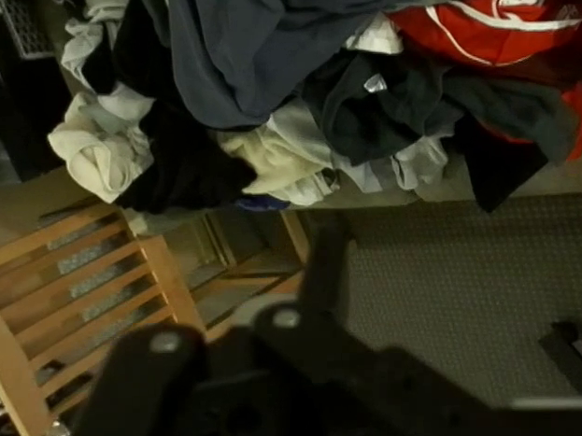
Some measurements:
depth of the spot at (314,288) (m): 0.131
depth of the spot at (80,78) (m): 1.449
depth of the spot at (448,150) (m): 1.059
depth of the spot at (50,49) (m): 1.717
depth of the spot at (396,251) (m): 2.024
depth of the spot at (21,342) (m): 1.820
